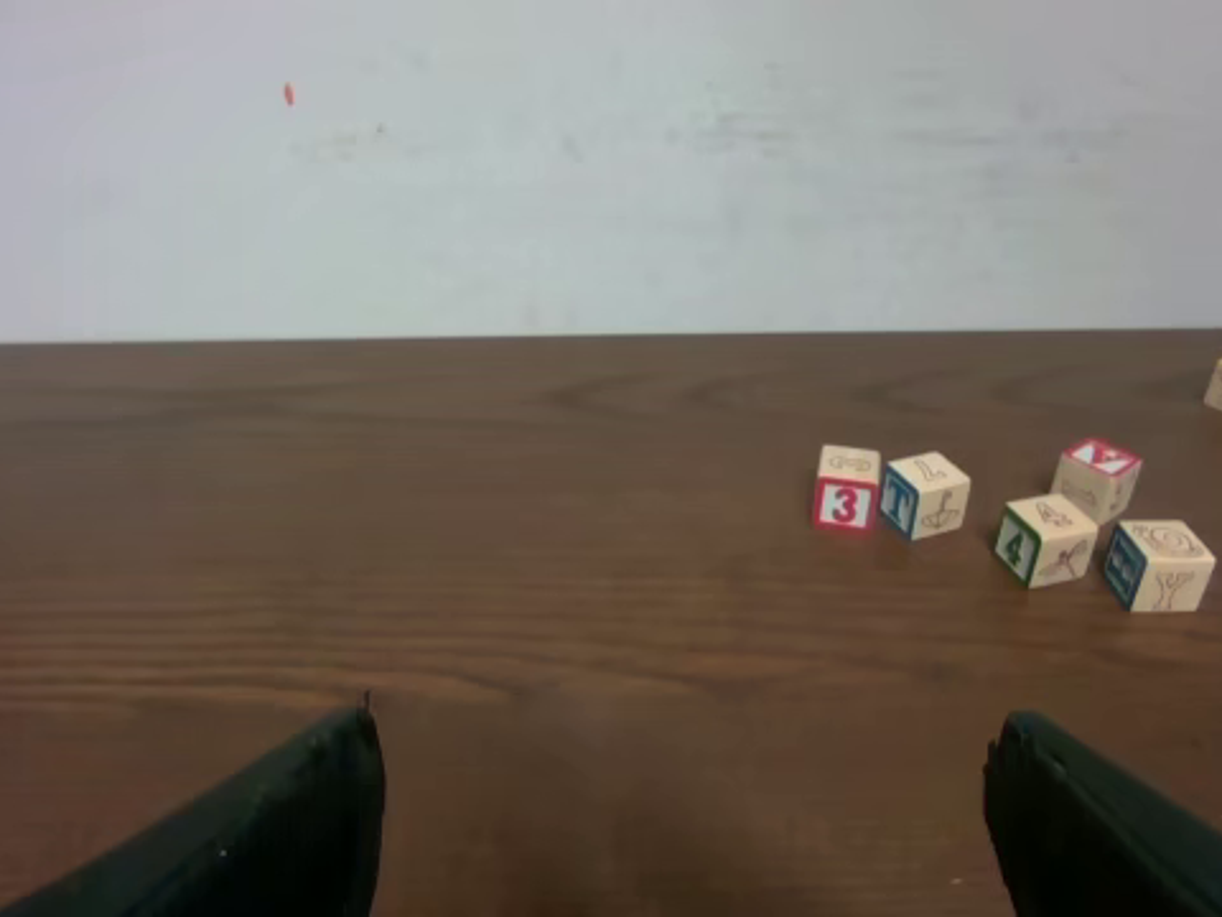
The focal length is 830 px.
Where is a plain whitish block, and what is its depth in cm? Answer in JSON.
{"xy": [927, 485], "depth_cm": 38.9}
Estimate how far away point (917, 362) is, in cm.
57.0
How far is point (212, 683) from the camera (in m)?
0.320
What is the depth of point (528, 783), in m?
0.285
